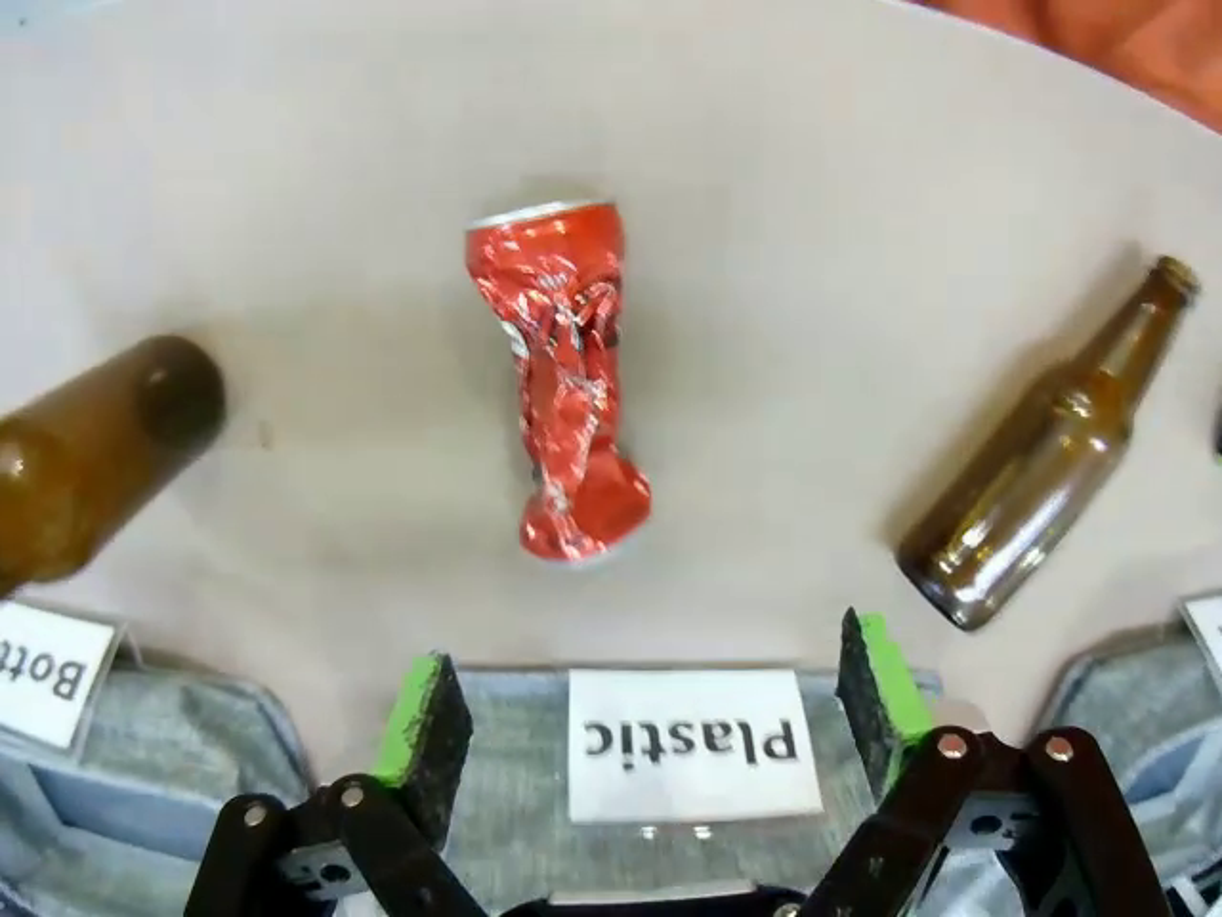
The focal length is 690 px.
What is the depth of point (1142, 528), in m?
0.310
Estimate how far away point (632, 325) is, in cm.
25.2
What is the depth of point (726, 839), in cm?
25.0
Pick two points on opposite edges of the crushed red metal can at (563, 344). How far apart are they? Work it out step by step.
Real size ~ 11.2 cm
Edge pixels: (537, 208), (603, 551)
Size in the image = sqrt((603 - 537)**2 + (551 - 208)**2) = 349 px
